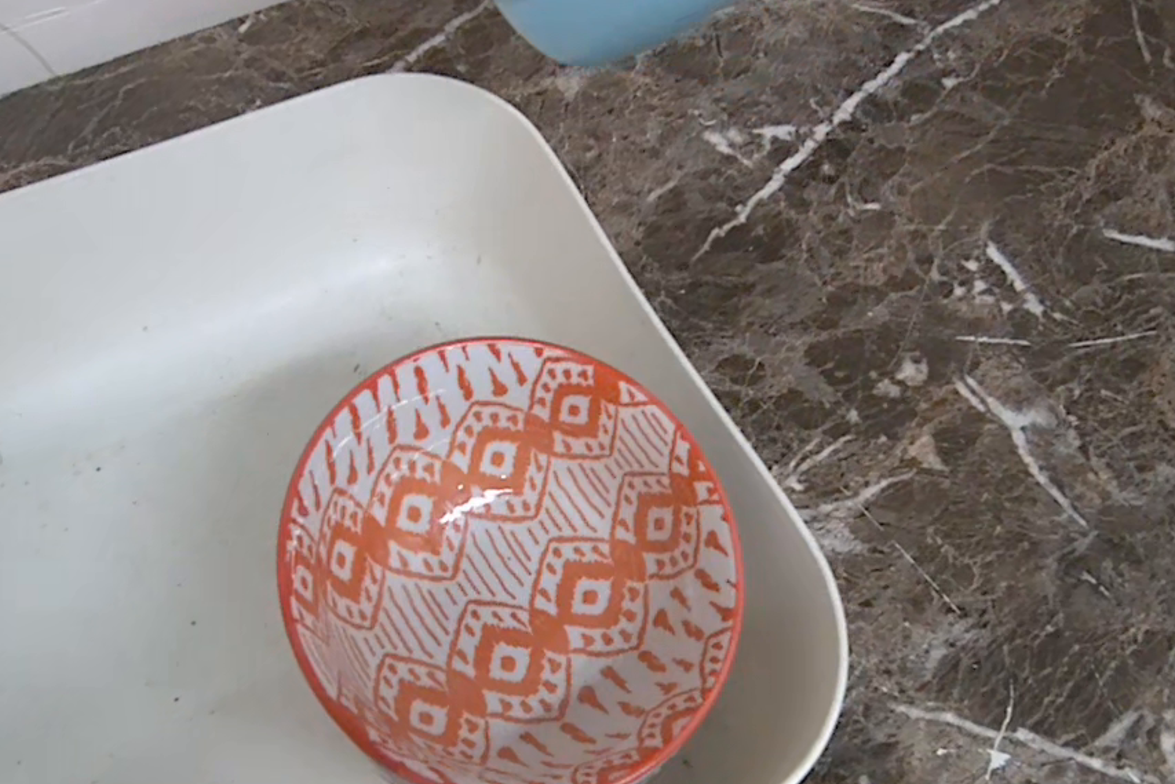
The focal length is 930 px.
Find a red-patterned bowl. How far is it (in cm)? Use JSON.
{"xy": [513, 579], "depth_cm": 28.1}
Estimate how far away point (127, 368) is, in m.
0.346
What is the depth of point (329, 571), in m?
0.247
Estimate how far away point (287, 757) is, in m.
0.289
